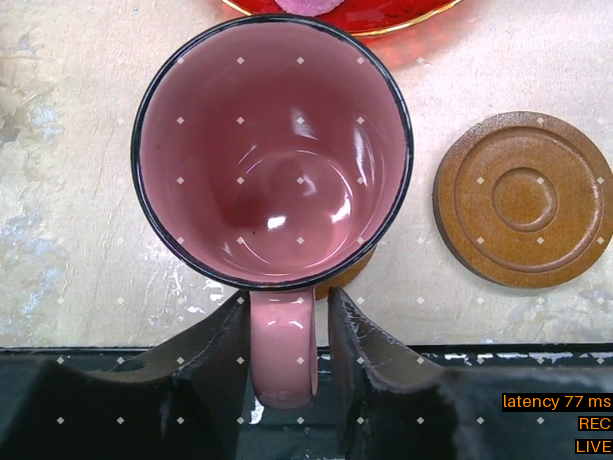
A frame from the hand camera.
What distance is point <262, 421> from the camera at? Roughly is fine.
Roughly 218 millimetres.
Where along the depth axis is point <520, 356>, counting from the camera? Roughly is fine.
Roughly 224 millimetres.
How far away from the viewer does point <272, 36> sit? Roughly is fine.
Roughly 119 millimetres.
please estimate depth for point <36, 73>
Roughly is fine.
Roughly 249 millimetres.
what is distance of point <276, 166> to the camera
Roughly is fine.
Roughly 163 millimetres.
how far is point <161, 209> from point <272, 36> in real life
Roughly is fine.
Roughly 65 millimetres.
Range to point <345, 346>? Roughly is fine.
Roughly 90 millimetres.
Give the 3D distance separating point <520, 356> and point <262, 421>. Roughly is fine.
Roughly 160 millimetres.
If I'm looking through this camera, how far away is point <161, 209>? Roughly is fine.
Roughly 114 millimetres.
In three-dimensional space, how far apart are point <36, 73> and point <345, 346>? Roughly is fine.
Roughly 285 millimetres.
